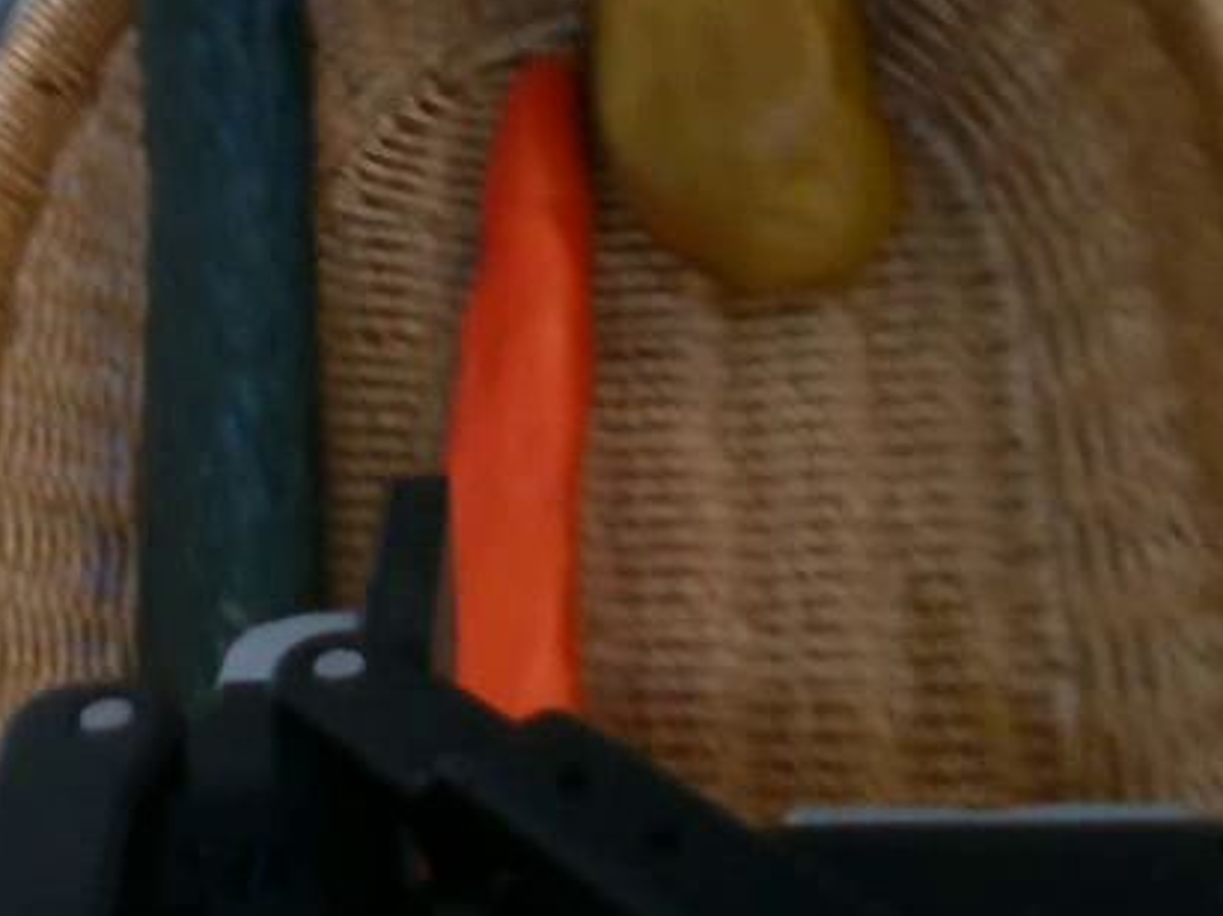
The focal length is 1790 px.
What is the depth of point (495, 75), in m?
0.414
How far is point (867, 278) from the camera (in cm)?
37.8
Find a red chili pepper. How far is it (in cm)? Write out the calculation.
Position in the image: (525, 385)
Endpoints: (458, 383), (589, 388)
Span in the image = sqrt((589 - 458)^2 + (388 - 383)^2) = 131 px
True span ≈ 2.7 cm
Depth = focal length * true span / span in the image = 1790 * 2.7 / 131 = 36.9 cm
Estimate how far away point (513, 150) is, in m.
0.387
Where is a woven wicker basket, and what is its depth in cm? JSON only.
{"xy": [920, 524], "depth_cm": 36.2}
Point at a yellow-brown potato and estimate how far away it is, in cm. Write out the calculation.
Position in the image: (736, 108)
Endpoints: (600, 116), (864, 47)
Span in the image = sqrt((864 - 600)^2 + (116 - 47)^2) = 273 px
True span ≈ 5.3 cm
Depth = focal length * true span / span in the image = 1790 * 5.3 / 273 = 34.8 cm
